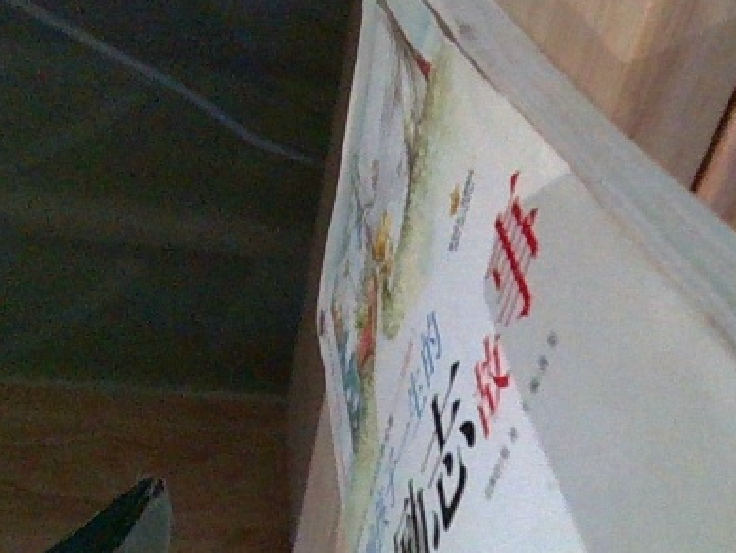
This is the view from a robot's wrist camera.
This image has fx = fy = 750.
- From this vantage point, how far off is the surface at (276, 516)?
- Approximately 42.7 centimeters.
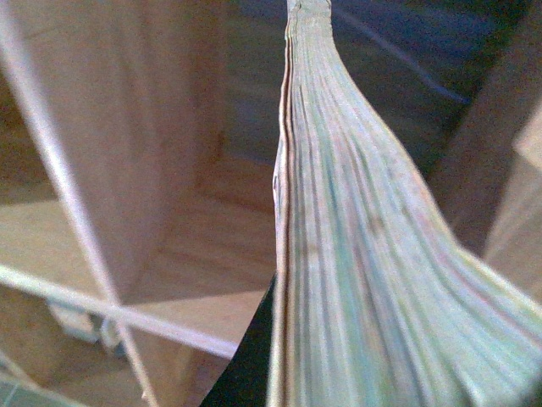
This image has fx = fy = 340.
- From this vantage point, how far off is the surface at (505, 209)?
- Approximately 28.0 centimeters.
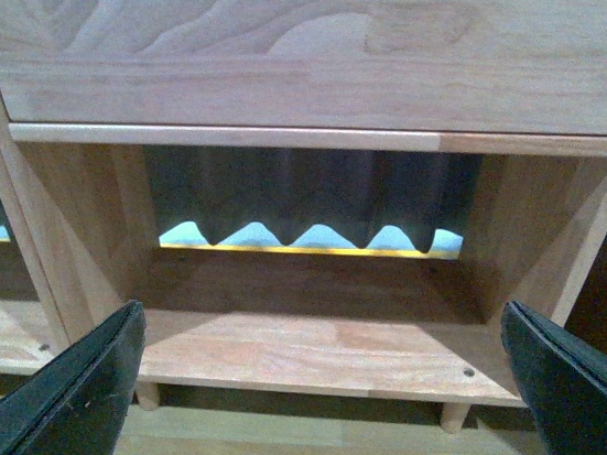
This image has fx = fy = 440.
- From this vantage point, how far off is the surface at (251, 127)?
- Approximately 38.7 centimeters.
